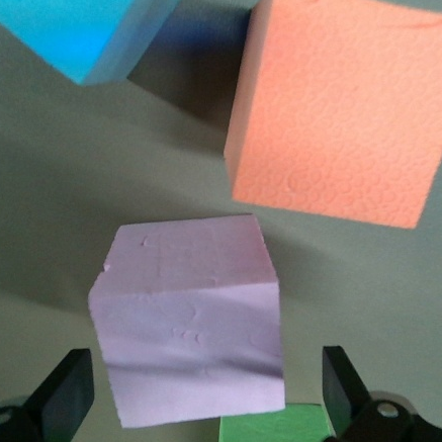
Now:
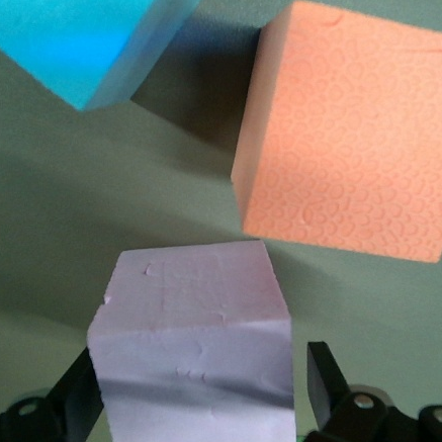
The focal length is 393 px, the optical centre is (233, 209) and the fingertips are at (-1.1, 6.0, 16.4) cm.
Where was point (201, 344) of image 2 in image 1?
[195, 306]
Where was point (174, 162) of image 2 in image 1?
[169, 139]
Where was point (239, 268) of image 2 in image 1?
[231, 239]
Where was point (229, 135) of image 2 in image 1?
[221, 111]
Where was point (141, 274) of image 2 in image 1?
[138, 245]
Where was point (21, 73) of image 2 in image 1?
[22, 50]
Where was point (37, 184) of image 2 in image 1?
[38, 161]
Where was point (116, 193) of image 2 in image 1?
[114, 170]
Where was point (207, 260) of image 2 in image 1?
[202, 232]
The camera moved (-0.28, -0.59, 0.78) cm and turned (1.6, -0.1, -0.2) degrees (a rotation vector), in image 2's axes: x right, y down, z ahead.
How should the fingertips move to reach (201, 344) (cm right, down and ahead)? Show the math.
Same point in image 1: (195, 306)
Lens distortion: small
With the camera's turn undone = (195, 306) rotated by (-1.6, 0.1, 0.2) degrees = (195, 318)
Disparity in y = 318 − 344 = -26 px
Pixels from centre = 318 − 209 = 109 px
Depth = (focal length × move down − pixels from centre × move ahead) ÷ disparity = (393 × (-0.59) − 109 × 0.78) ÷ (-26) = (-231.87 − 85.02) ÷ (-26) = -316.89 ÷ (-26) = 12.2 cm
Right of the camera = (x − centre x) × depth ÷ focal length = (201 − 233) × 12.2 ÷ 393 = -1.0 cm
Down from the camera = (y − centre y) × depth ÷ focal length = (344 − 209) × 12.2 ÷ 393 = 4.2 cm
From the fingertips = (right, down, depth) − fingertips = (-1.0, 4.2, 12.2) − (-1.1, 6.0, 16.4) = (0.1, -1.8, -4.2) cm
Is that point where the fingertips would close? no
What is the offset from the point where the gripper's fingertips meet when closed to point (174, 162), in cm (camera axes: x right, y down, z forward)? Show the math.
Same point in image 1: (169, 139)
Lens distortion: small
With the camera's turn undone = (169, 139) rotated by (-1.6, 0.1, 0.2) degrees = (170, 150)
Disparity in y = 150 − 162 = -12 px
Pixels from centre = 150 − 209 = -59 px
Depth = (focal length × move down − pixels from centre × move ahead) ÷ disparity = (393 × (-0.59) − (-59) × 0.78) ÷ (-12) = (-231.87 − (-46.02)) ÷ (-12) = -185.85 ÷ (-12) = 15.5 cm
Right of the camera = (x − centre x) × depth ÷ focal length = (174 − 233) × 15.5 ÷ 393 = -2.3 cm
Down from the camera = (y − centre y) × depth ÷ focal length = (162 − 209) × 15.5 ÷ 393 = -1.9 cm
From the fingertips = (right, down, depth) − fingertips = (-2.3, -1.9, 15.5) − (-1.1, 6.0, 16.4) = (-1.2, -7.9, -0.9) cm
Is that point where the fingertips would close? no
